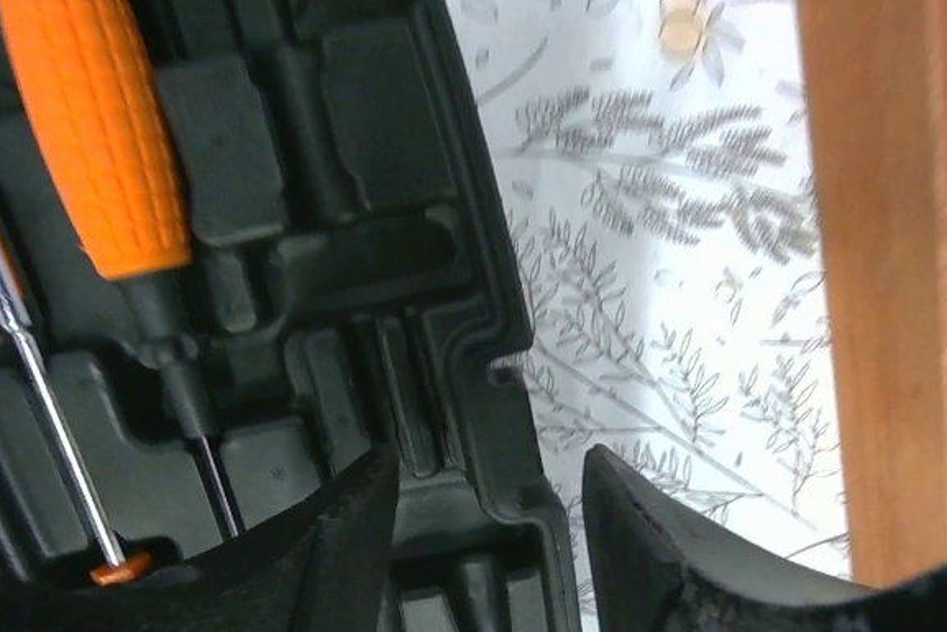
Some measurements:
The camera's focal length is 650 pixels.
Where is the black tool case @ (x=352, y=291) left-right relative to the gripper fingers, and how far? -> left 33 mm
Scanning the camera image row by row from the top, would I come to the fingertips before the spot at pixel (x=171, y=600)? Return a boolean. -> true
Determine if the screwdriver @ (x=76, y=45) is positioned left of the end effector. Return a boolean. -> true
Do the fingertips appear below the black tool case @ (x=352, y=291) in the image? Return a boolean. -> true
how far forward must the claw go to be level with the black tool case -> 33 mm
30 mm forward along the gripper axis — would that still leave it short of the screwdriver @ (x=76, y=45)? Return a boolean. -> true
